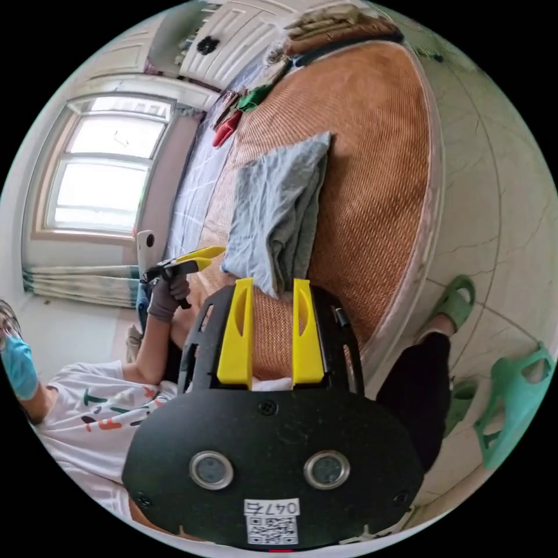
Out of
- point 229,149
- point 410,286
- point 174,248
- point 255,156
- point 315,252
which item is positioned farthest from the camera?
point 174,248

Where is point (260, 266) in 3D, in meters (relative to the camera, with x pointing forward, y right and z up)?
(0.298, -0.040, 0.031)

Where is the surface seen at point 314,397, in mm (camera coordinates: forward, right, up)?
(47, 11, -39)

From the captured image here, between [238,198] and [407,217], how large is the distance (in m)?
0.380

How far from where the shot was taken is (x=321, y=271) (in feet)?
0.726

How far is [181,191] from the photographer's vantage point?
1558 millimetres

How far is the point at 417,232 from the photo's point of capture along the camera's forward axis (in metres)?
0.140

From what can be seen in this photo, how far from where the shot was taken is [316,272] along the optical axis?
22.7 centimetres

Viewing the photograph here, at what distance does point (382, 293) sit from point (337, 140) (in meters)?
0.251

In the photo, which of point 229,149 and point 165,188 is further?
point 165,188

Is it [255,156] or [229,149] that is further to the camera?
[229,149]

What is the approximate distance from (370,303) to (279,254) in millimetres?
151

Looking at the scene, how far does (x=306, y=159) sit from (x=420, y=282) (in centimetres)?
25.5

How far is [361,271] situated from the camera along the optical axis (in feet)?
0.597

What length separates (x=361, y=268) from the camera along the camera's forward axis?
7.17 inches

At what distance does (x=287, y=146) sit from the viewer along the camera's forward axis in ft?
0.965

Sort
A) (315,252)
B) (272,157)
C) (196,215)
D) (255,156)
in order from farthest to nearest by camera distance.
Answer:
(196,215) → (255,156) → (272,157) → (315,252)

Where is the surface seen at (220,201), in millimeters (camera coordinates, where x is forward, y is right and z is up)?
(548, -235, 311)

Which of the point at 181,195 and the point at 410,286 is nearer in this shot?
the point at 410,286

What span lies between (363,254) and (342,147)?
18.3cm

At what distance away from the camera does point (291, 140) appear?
0.935 feet

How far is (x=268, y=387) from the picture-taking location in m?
0.218

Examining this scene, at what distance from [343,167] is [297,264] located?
0.165m
